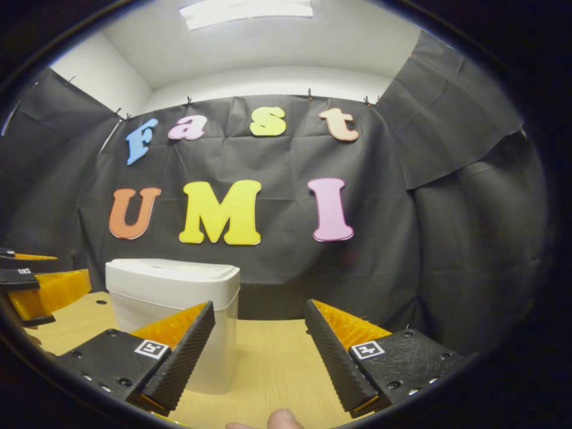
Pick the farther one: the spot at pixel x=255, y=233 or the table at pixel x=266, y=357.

The spot at pixel x=255, y=233

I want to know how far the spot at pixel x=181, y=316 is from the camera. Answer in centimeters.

~10.4 cm

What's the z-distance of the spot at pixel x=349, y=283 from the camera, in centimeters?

~69.3 cm

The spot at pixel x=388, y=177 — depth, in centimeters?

~78.9 cm

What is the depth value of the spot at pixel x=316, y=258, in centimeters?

~70.8 cm

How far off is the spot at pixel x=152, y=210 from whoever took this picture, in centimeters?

~73.6 cm

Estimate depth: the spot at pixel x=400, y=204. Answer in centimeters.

~75.5 cm

